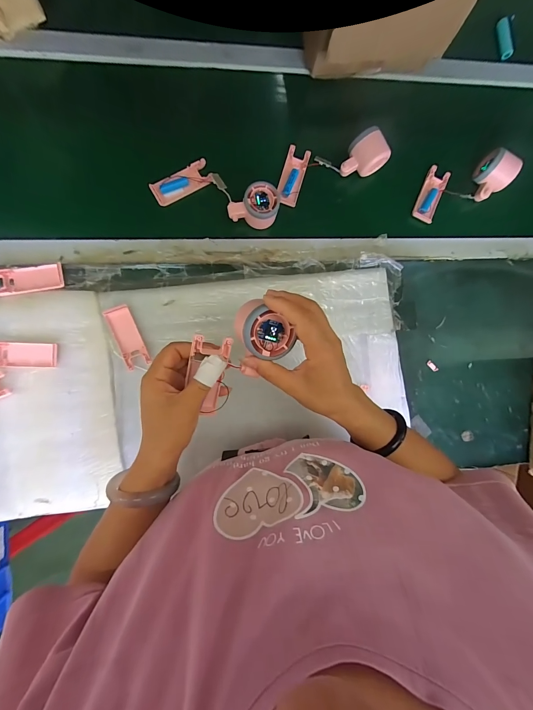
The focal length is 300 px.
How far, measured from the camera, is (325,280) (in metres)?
0.526

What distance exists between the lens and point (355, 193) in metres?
0.549

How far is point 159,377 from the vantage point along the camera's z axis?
0.943 ft

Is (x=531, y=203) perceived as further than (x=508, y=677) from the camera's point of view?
Yes

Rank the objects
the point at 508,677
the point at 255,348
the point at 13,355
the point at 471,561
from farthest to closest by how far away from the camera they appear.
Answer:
1. the point at 13,355
2. the point at 255,348
3. the point at 471,561
4. the point at 508,677

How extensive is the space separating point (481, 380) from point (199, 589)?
60.6 centimetres

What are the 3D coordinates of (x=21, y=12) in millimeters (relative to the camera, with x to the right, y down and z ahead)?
(-379, -531, 458)

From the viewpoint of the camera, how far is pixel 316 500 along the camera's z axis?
0.843 feet

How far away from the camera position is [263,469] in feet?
0.987

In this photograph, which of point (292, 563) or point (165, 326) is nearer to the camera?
point (292, 563)

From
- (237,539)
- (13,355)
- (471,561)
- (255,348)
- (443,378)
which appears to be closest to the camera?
(471,561)

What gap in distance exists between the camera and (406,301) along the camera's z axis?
1.833 ft

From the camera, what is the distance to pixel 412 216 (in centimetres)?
55.6

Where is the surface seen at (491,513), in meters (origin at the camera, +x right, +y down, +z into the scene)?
(0.210, 0.148, 0.276)

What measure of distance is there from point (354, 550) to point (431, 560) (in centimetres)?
5.1

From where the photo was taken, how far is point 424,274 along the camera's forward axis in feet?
1.841

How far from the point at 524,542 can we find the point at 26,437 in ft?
2.073

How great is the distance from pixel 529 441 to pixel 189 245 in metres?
0.744

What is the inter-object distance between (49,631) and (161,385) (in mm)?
201

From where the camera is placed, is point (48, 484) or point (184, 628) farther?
point (48, 484)

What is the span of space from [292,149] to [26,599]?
681mm

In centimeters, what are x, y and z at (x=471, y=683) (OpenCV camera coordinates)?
(10.9, 17.5, 15.7)

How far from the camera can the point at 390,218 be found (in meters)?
0.545
